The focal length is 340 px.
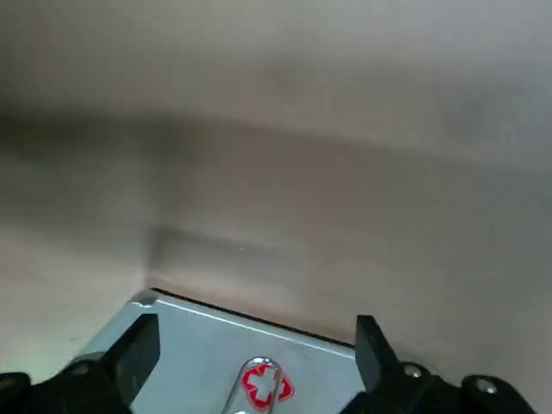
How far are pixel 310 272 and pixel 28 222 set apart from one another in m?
0.246

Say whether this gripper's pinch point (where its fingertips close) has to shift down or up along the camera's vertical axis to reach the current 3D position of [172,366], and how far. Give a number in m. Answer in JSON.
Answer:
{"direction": "down", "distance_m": 0.050}

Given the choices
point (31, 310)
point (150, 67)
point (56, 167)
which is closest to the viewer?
point (150, 67)

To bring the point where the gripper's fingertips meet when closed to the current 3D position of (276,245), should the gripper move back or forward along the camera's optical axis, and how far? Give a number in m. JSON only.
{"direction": "forward", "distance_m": 0.076}

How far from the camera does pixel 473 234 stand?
0.635ft

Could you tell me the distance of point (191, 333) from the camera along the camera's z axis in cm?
24.2

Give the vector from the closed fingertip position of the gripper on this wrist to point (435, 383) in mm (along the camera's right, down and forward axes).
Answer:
(52, -3, -64)

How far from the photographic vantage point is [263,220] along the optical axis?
0.226m

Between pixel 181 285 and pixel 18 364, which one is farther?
pixel 18 364

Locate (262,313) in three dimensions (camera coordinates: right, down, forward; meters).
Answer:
(-0.012, 0.080, 0.263)

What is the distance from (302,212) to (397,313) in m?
0.098

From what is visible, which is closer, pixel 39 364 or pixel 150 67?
pixel 150 67

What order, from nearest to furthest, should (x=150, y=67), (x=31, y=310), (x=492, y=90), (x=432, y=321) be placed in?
(x=492, y=90) < (x=150, y=67) < (x=432, y=321) < (x=31, y=310)

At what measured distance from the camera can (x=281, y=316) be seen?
260 mm

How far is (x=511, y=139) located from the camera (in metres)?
0.167

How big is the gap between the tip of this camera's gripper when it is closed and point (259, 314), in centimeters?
11.3

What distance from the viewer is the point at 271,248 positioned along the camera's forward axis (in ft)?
0.768

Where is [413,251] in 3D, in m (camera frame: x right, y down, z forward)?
(0.085, 0.025, 0.208)

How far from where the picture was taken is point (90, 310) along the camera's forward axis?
31.6 centimetres

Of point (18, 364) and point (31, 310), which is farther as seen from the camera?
point (18, 364)

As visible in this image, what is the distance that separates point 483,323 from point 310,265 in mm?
119

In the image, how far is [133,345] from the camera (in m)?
0.115

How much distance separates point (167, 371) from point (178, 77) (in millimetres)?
184

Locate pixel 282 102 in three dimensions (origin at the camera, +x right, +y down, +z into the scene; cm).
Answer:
(0.3, -6.2, 18.8)

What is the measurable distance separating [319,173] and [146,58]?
0.406 ft

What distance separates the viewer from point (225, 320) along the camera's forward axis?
257 millimetres

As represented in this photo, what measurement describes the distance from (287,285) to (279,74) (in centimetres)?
14.3
